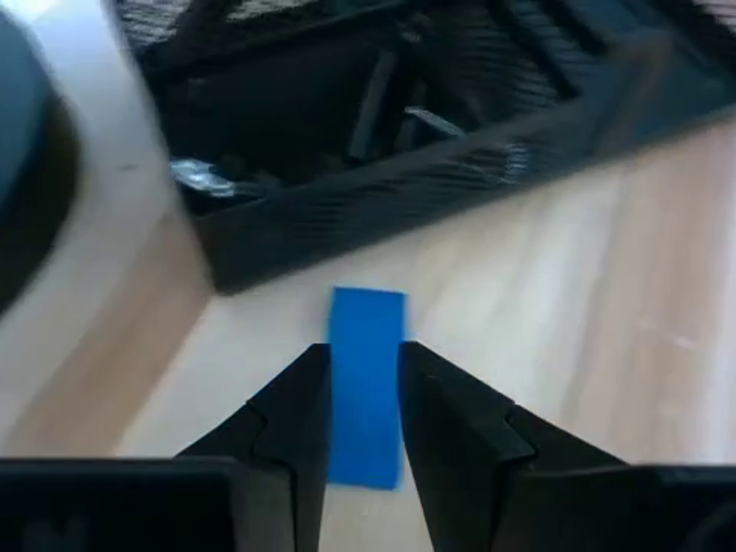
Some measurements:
**Question:** I want to know how far the small flat blue block at (367, 382) is from the camera. Give it in millimetres.
**Answer:** 126 millimetres

**Question:** dist the small flat blue block at (367, 382) to the point at (480, 402) in millimetres?
**Answer:** 52 millimetres

**Question:** Pick the nearer of the point at (328, 55) and the point at (451, 471).
**Answer:** The point at (451, 471)

